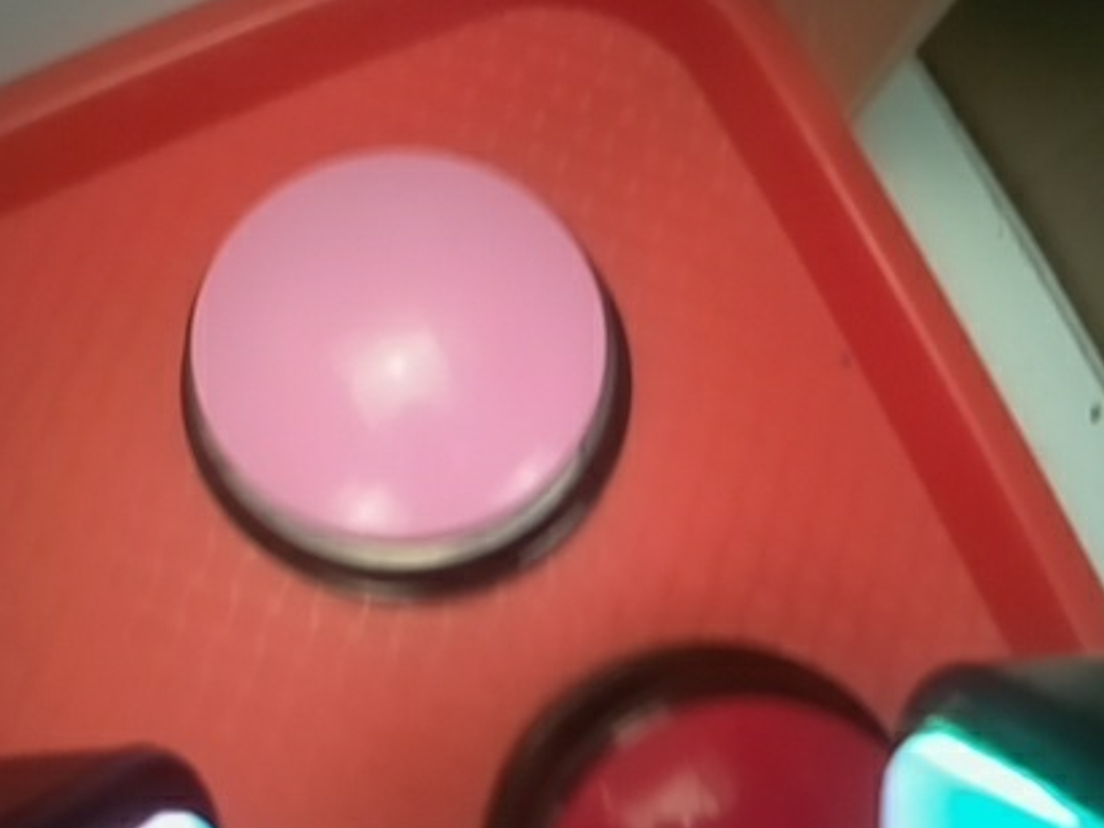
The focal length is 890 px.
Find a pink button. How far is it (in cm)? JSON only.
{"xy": [404, 345], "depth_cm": 14.9}
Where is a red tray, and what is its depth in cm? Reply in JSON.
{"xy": [4, 565], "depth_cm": 16.9}
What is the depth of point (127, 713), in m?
0.168
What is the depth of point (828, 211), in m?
0.188
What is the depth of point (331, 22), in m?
0.184
